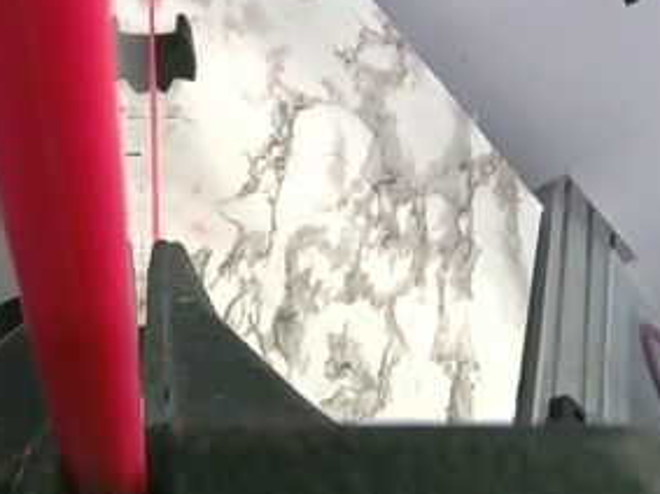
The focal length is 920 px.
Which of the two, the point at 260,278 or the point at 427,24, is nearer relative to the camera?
the point at 260,278

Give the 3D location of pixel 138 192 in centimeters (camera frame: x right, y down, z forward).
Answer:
(-7.9, -2.3, 37.3)

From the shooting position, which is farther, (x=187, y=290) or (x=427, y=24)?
(x=427, y=24)

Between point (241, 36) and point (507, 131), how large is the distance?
29.0 centimetres

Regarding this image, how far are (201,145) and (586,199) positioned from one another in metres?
0.41

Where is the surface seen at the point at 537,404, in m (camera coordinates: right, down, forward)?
(0.116, 0.088, 0.562)

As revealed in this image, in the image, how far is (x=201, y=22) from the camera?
0.46 m

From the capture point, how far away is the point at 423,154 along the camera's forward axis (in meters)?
0.58

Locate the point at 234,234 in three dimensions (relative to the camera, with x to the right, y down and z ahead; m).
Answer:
(-0.043, -0.006, 0.411)

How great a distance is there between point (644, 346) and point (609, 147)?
146mm

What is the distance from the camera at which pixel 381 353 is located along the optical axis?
46.3cm

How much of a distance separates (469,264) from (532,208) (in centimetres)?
12.5

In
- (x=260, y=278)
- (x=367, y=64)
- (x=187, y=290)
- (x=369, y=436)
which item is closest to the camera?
(x=369, y=436)

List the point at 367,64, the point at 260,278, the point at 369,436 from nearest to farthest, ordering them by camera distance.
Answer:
the point at 369,436, the point at 260,278, the point at 367,64

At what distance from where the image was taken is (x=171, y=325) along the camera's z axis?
0.10 metres

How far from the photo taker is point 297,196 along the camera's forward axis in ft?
1.51

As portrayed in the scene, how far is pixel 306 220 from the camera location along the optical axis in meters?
0.46

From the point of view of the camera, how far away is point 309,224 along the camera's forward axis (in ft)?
1.50

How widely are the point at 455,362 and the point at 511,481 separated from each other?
484 mm

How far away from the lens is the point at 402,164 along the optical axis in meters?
0.56

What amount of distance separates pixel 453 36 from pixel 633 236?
0.21m

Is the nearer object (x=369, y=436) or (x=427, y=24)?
(x=369, y=436)

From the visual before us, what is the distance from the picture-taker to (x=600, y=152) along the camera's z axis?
70.5cm
